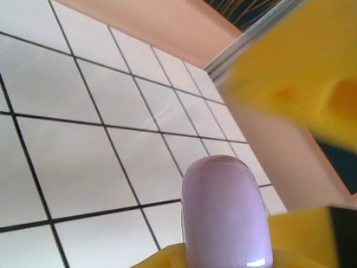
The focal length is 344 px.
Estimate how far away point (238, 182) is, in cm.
8.3
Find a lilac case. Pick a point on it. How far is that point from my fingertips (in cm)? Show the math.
Where the fingertips would meet: pixel (232, 267), depth ≈ 9.4 cm
Lilac case: pixel (227, 245), depth ≈ 7.3 cm
Ahead = object depth - fingertip depth = 7.3 - 9.4 = -2.1 cm
Right of the fingertips ≈ -0.1 cm
Down from the fingertips ≈ -1.2 cm
Total distance = sqrt(ahead^2 + right^2 + down^2) = sqrt((-2.1)^2 + (-0.1)^2 + (-1.2)^2) = 2.4 cm
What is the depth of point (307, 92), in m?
0.07
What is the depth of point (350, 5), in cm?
6.6
